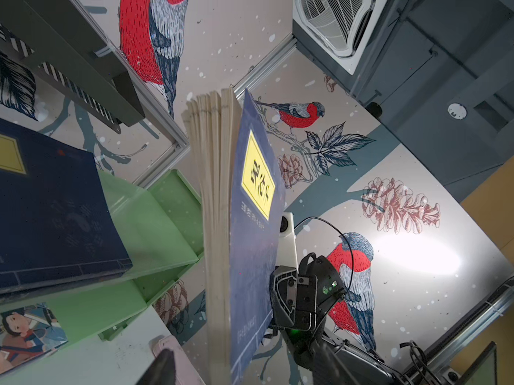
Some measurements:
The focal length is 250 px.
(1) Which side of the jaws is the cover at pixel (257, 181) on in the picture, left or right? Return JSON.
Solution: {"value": "right"}
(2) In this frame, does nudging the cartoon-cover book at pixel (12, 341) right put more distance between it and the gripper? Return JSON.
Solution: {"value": false}
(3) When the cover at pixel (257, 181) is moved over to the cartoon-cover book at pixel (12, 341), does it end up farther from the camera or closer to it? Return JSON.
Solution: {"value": "farther"}
